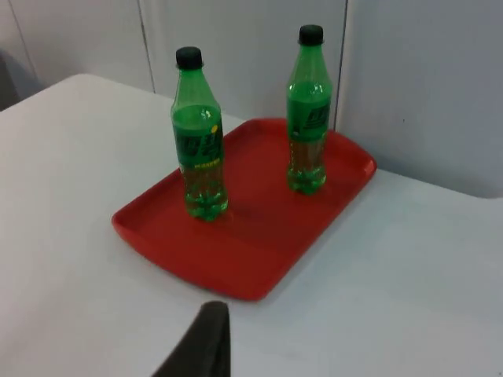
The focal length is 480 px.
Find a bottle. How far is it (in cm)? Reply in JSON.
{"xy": [196, 115], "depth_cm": 57.0}
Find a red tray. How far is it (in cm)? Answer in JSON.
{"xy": [236, 255], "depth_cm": 62.1}
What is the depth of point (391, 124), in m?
0.73
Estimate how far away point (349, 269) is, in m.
0.60
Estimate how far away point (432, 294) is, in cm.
56.7
